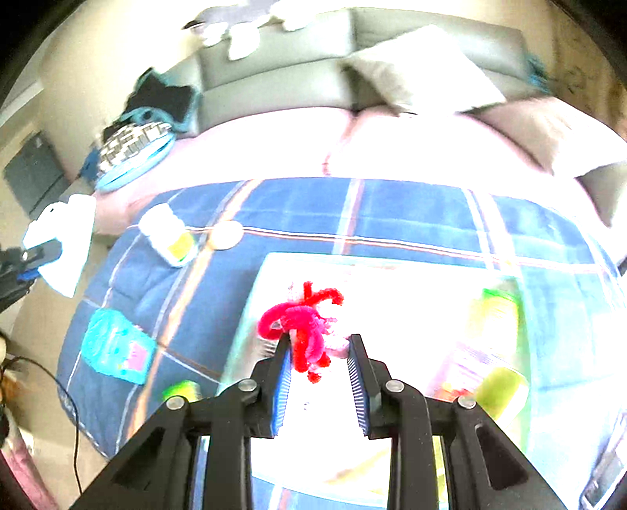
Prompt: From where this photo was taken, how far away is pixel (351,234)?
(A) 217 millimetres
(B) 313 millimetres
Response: B

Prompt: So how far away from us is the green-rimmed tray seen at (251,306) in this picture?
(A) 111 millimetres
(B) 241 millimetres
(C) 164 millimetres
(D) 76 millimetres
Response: B

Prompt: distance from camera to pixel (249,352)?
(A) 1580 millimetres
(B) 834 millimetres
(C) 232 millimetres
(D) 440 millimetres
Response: C

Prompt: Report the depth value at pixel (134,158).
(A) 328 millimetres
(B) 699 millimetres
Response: B

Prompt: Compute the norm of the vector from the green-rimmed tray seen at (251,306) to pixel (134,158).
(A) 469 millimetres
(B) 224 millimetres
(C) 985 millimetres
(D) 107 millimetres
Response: C

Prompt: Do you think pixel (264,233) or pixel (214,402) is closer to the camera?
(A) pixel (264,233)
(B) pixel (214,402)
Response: B

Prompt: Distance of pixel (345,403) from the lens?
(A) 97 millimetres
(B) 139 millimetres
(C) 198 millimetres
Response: C

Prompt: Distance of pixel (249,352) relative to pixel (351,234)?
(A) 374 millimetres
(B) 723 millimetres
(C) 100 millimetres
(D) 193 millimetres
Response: D

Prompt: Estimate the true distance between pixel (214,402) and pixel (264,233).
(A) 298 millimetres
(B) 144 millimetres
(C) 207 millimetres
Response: A

